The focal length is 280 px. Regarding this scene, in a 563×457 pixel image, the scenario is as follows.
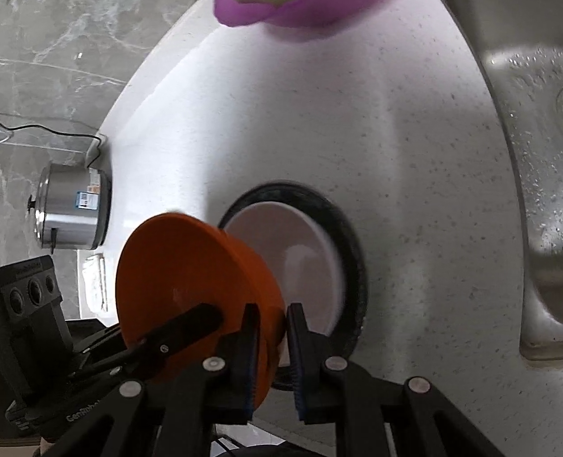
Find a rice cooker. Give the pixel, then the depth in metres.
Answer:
(72, 210), 0.536 metres

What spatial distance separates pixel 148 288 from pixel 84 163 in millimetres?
888

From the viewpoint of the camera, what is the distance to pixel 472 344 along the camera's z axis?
0.429 feet

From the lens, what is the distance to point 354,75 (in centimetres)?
20.1

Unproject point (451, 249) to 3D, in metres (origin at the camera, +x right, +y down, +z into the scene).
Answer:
(0.107, 0.012, 0.149)

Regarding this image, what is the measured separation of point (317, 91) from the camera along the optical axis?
0.739 feet

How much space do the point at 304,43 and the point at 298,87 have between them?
5.8 cm

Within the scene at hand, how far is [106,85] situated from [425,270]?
0.666 m

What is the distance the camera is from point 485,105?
0.132m

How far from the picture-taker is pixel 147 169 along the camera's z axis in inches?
18.29

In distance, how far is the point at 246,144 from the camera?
28.1cm

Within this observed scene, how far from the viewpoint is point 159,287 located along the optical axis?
169 millimetres

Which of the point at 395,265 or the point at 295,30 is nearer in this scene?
the point at 395,265

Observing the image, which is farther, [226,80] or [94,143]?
[94,143]

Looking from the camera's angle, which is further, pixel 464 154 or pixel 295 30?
pixel 295 30

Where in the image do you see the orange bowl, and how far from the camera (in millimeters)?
(188, 271), 171 millimeters

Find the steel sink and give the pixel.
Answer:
[537, 155]

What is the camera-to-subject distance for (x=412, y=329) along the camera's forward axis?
0.523 feet

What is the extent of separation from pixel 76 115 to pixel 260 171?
64.0 centimetres

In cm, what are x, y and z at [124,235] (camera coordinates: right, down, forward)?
(-34.5, 1.3, 53.1)
